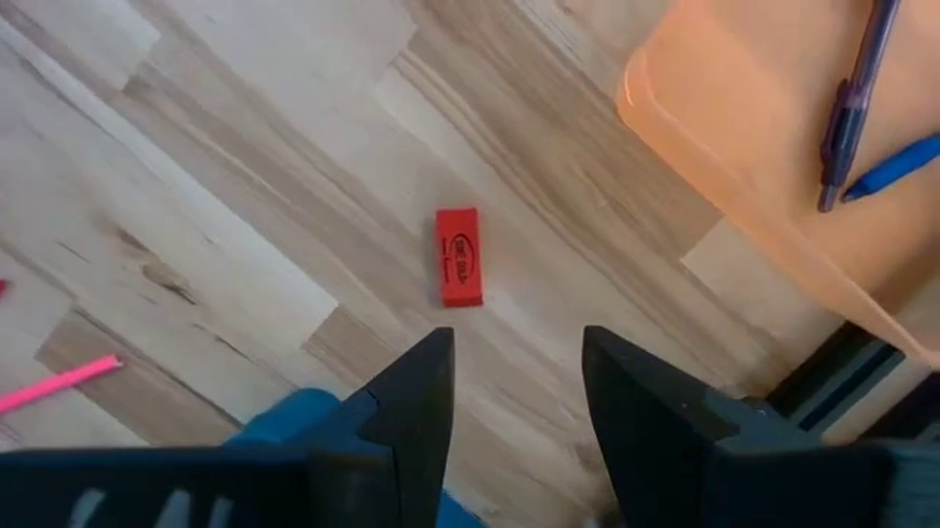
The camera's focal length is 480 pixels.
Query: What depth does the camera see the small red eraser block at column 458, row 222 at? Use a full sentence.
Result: From where the picture was taken, the small red eraser block at column 458, row 222 is about 23.0 centimeters away.
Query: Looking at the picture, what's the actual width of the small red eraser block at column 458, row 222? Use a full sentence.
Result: The real width of the small red eraser block at column 458, row 222 is roughly 1.9 centimeters.
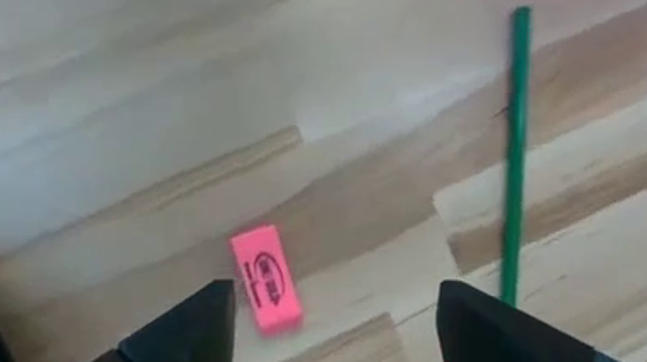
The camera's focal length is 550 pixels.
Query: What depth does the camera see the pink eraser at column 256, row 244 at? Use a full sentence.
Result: From where the picture was taken, the pink eraser at column 256, row 244 is about 24.9 centimeters away.
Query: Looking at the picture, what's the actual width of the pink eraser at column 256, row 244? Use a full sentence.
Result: The real width of the pink eraser at column 256, row 244 is roughly 2.1 centimeters.
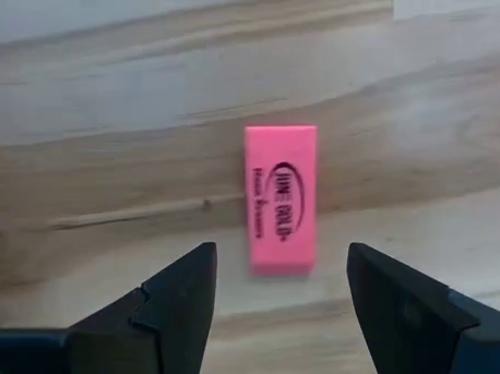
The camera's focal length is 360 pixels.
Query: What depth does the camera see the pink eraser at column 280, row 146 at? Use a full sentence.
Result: From where the picture was taken, the pink eraser at column 280, row 146 is about 10.6 centimeters away.
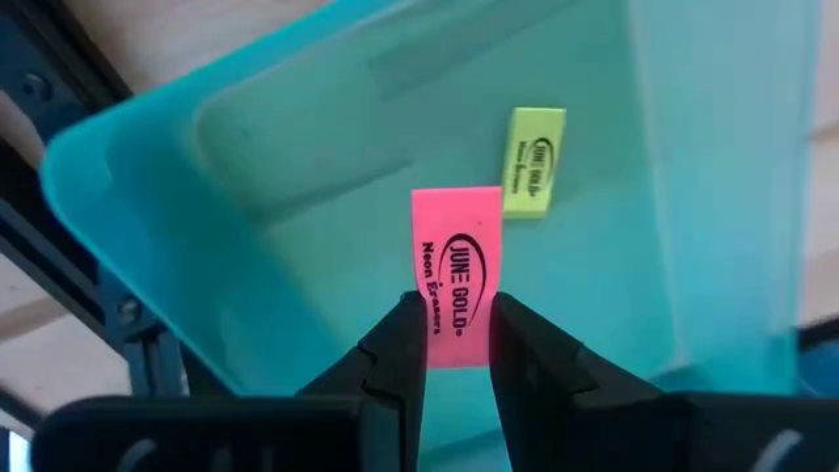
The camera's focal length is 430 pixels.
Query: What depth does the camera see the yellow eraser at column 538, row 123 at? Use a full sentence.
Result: From where the picture was taken, the yellow eraser at column 538, row 123 is about 16.6 centimeters away.
